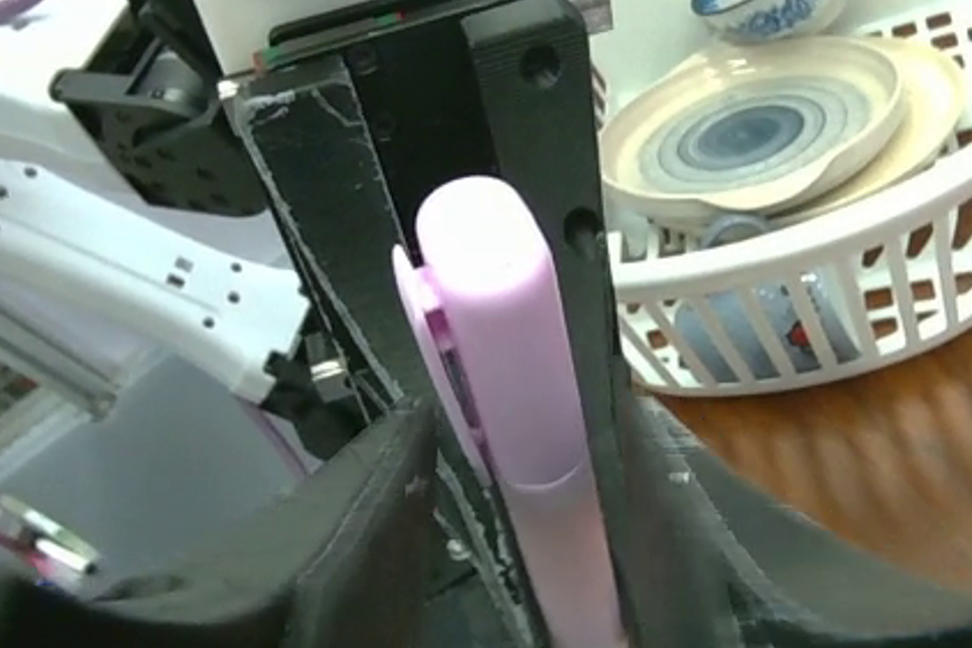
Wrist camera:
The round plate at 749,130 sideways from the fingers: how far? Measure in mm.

Just about 132 millimetres to the right.

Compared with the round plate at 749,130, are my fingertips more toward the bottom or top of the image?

The fingertips are closer to the bottom edge than the round plate at 749,130.

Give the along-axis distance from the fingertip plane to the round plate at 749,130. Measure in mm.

354 millimetres in the pointing direction.

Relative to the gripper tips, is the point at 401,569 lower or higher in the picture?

In the picture, the point at 401,569 appears lower than the gripper tips.

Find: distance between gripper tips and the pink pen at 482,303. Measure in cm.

4.9 centimetres, roughly.

